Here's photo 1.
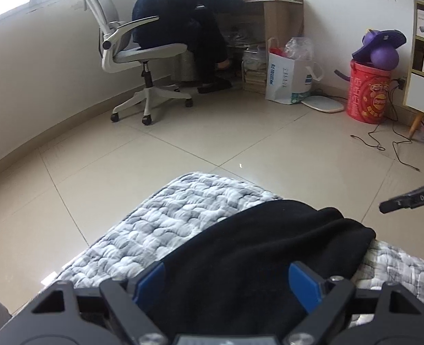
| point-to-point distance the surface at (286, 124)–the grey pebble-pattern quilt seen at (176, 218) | 4 feet |
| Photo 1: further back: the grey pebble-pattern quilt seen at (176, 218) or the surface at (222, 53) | The surface at (222, 53) |
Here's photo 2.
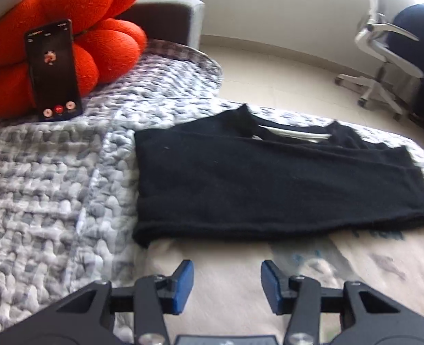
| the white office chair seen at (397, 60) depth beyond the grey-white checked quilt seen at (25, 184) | 3 feet |
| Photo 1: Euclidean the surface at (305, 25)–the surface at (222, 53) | 2 feet |
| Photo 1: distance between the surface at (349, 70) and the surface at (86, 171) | 6 feet |
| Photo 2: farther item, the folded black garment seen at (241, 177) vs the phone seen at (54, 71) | The phone |
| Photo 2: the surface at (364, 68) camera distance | 6 feet |
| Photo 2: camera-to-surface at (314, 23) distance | 6 feet |
